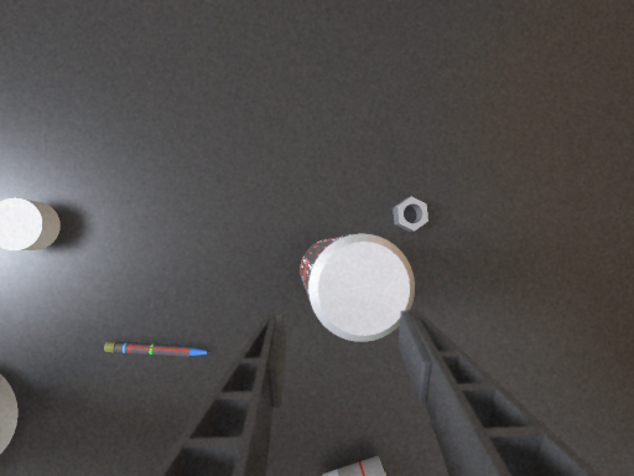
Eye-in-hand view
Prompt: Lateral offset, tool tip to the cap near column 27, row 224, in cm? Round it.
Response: 22 centimeters left

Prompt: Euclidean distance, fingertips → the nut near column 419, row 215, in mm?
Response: 223 millimeters

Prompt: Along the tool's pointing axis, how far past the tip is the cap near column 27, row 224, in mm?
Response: 167 millimeters

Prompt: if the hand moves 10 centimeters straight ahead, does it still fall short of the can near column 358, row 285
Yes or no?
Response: no

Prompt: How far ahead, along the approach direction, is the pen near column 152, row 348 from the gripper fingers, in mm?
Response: 144 millimeters

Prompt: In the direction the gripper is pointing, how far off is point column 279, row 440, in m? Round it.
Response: 0.12 meters

